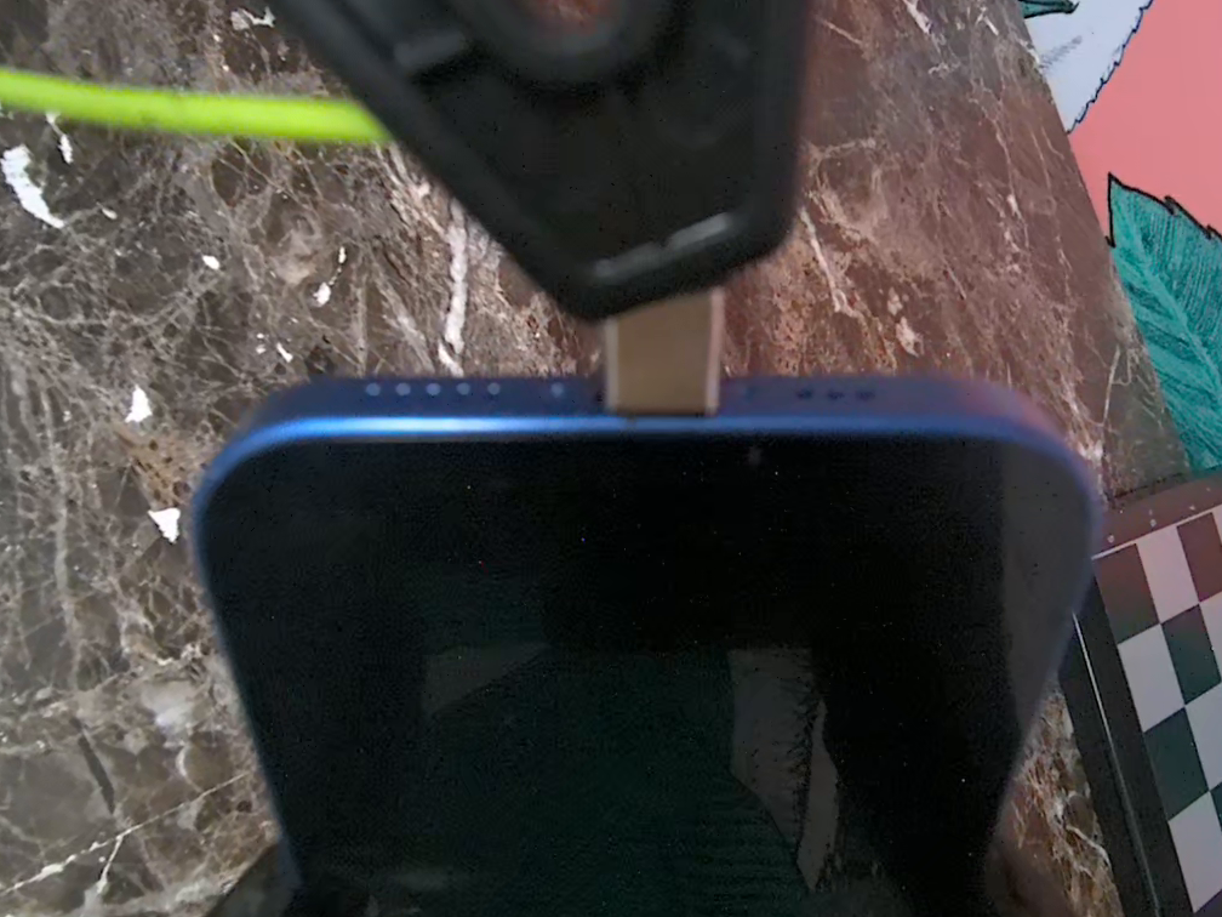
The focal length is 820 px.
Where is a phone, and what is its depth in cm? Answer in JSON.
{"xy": [777, 653], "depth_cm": 7.0}
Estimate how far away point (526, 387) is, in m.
0.063
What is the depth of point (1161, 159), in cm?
44.1
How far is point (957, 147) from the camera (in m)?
0.387
